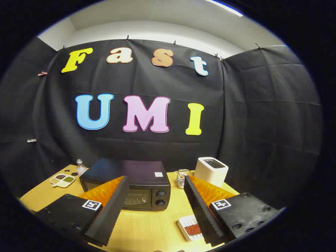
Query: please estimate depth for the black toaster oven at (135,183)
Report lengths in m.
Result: About 0.305 m from the camera.
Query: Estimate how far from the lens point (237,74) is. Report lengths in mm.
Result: About 966 mm from the camera.
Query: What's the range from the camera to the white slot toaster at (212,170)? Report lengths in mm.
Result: Roughly 520 mm.
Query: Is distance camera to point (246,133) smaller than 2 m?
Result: yes
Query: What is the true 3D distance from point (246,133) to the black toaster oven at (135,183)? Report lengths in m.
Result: approx 1.062 m
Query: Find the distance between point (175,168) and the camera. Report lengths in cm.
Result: The depth is 93.0 cm.
